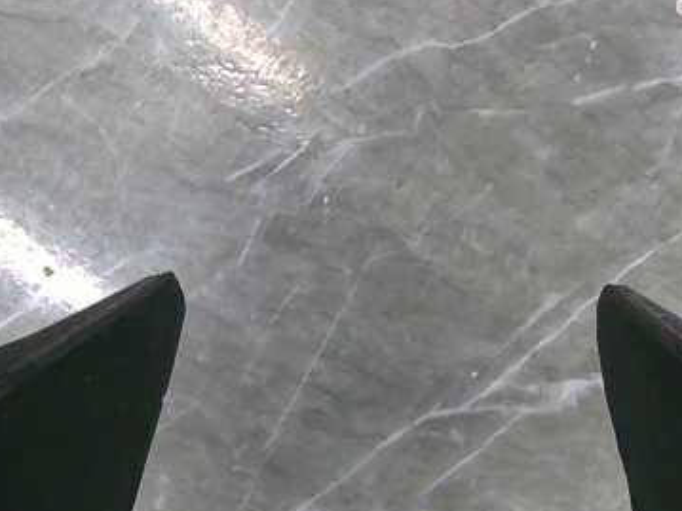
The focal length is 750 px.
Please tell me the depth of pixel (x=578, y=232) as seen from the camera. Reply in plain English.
I'd estimate 32.2 centimetres.
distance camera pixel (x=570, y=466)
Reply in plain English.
34.2 centimetres from the camera.
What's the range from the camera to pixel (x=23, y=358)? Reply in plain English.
10.6 centimetres, roughly.
